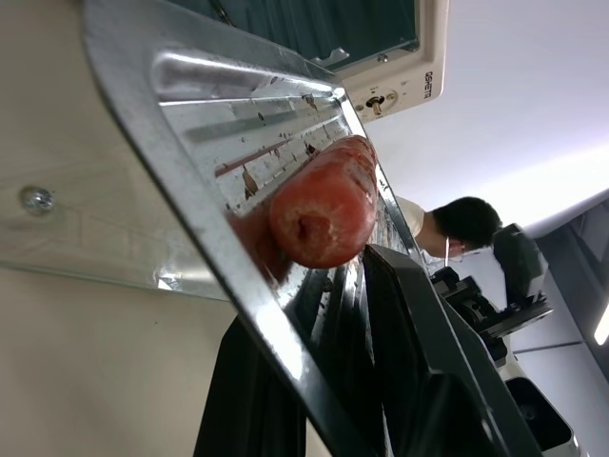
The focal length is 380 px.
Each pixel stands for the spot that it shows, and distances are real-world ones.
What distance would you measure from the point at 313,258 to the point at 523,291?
0.199 meters

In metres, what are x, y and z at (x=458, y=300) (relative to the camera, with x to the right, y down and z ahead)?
(0.103, 0.047, 0.248)

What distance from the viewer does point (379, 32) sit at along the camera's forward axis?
28.4cm

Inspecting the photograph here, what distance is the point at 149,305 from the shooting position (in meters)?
0.170

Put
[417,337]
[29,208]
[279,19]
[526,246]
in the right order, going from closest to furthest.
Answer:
1. [417,337]
2. [29,208]
3. [526,246]
4. [279,19]

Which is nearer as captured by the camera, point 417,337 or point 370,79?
point 417,337

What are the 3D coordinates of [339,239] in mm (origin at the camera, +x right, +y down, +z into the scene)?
(6, 2, 65)

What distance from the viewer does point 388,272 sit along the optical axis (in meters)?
0.073

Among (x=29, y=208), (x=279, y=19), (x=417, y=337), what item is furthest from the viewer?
(x=279, y=19)

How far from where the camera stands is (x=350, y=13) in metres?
0.292

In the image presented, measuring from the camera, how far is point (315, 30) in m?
0.302

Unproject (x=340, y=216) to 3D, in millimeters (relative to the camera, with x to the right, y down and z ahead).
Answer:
(6, -2, 65)

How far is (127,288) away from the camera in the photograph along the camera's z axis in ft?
0.528

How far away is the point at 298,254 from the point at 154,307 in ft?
0.427

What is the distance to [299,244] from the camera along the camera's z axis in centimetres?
6.6

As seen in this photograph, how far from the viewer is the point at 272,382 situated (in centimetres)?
6.4

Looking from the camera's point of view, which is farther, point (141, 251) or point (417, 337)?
point (141, 251)

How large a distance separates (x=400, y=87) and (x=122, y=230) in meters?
0.234

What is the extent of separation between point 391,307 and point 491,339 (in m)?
0.199

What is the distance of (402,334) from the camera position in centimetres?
6.2

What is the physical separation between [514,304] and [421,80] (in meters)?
0.180

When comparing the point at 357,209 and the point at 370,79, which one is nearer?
the point at 357,209
